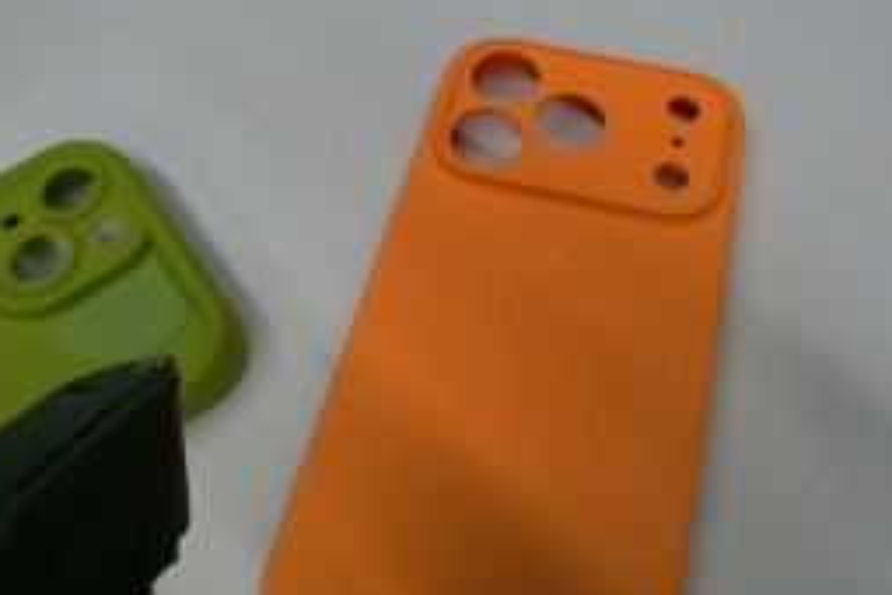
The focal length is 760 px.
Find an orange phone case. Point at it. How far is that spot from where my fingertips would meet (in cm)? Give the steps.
Where the fingertips would meet: at (539, 370), depth ~ 11.2 cm
Orange phone case: at (508, 414), depth ~ 15.0 cm
Forward = object depth - fingertip depth = 15.0 - 11.2 = 3.8 cm
Right of the fingertips ~ -0.3 cm
Down from the fingertips ~ 1.1 cm
Straight-line distance = sqrt(forward**2 + right**2 + down**2) = sqrt(3.8**2 + (-0.3)**2 + 1.1**2) = 4.0 cm
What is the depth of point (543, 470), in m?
0.146
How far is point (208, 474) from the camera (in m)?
0.158
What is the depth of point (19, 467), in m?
0.063
